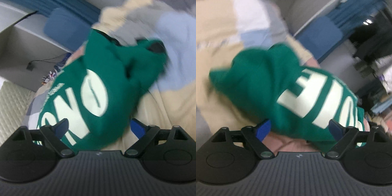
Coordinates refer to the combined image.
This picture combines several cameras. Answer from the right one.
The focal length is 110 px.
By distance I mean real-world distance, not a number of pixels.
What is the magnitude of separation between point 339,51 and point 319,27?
3.555 feet

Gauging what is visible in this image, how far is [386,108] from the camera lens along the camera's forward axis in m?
1.439

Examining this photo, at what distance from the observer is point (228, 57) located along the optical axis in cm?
24.5

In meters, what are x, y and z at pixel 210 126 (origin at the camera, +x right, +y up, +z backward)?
(-0.135, -0.047, -0.140)

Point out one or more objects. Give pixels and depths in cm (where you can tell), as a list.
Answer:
- patchwork quilt (202, 49)
- green sweatshirt (263, 84)
- clothes rack (390, 64): 103.8 cm

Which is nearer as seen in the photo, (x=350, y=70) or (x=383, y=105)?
(x=383, y=105)

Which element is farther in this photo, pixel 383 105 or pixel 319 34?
pixel 383 105

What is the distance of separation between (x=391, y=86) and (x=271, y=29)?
4.834 ft

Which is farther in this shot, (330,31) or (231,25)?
(330,31)

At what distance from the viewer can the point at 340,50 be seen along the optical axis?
1.940m

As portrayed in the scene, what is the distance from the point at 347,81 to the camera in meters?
2.228

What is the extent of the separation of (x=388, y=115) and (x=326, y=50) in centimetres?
143.7

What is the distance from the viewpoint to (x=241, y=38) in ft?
0.919

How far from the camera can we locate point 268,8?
14.31 inches

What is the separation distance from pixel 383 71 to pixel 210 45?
1639mm

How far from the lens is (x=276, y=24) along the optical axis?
0.420 metres

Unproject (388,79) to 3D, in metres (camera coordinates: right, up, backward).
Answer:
(1.155, 0.217, -1.009)

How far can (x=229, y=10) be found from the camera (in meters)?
0.199
